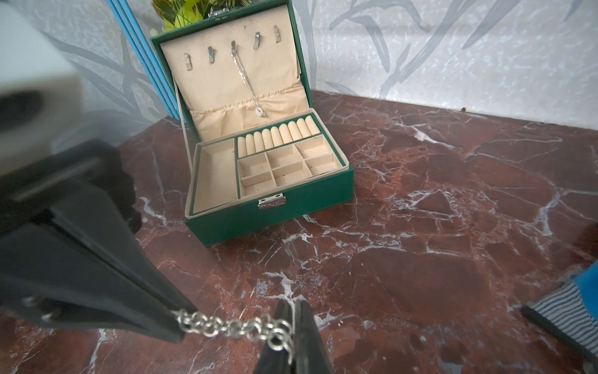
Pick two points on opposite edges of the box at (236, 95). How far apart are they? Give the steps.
True size ~ 31.8 cm
Edges: (211, 17), (278, 222)
Apparent size = sqrt((278 - 211)**2 + (222 - 17)**2) = 216 px
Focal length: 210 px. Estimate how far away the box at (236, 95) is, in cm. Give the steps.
Distance from the camera = focal length * true size / apparent size = 210 * 31.8 / 216 = 30.9 cm
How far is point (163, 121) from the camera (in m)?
0.628
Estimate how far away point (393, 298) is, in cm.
22.5
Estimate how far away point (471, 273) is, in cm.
22.7
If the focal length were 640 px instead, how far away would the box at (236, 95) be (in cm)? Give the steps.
Distance from the camera = focal length * true size / apparent size = 640 * 31.8 / 216 = 94.2 cm
